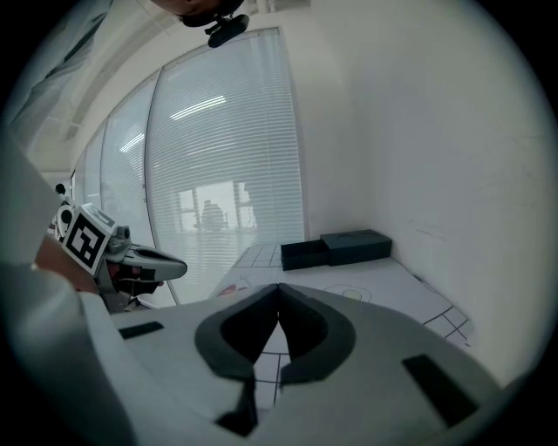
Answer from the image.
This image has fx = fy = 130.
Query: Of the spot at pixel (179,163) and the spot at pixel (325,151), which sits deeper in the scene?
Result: The spot at pixel (179,163)
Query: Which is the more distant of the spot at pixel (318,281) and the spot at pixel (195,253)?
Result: The spot at pixel (195,253)
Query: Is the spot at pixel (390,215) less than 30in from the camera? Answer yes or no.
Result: Yes
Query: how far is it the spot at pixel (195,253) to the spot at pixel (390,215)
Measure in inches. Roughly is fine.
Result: Approximately 40in
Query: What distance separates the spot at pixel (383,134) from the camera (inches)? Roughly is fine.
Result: Approximately 13in
